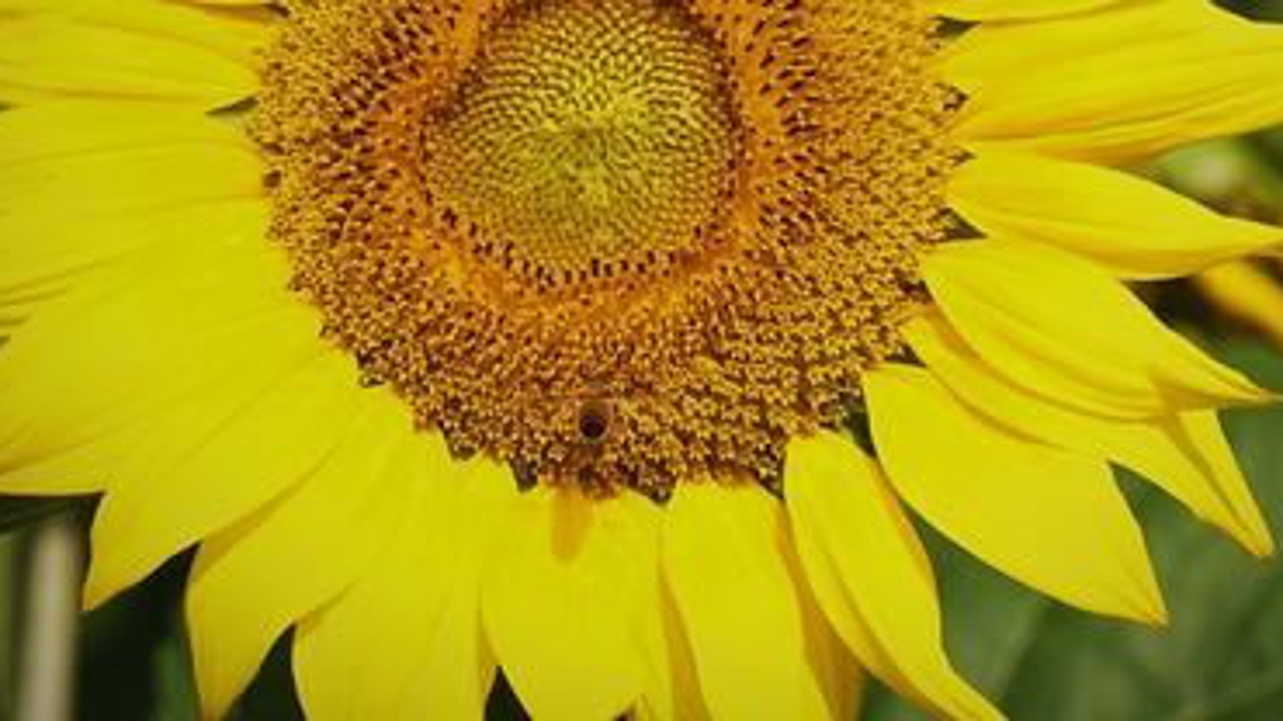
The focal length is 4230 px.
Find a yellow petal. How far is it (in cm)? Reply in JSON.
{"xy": [1146, 77], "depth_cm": 65.8}
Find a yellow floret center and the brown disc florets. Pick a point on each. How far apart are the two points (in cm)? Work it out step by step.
Yellow floret center: pixel (587, 136), depth ≈ 70.0 cm
Brown disc florets: pixel (612, 154), depth ≈ 70.0 cm
Difference in the image plane ≈ 0.5 cm
Depth difference = 70.0 - 70.0 = 0.0 cm
Total distance = sqrt(difference in the image plane^2 + depth difference^2) = sqrt(0.5^2 + 0.0^2) = 0.5 cm
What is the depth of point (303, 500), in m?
0.655
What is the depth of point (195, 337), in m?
0.659
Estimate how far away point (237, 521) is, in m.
0.650
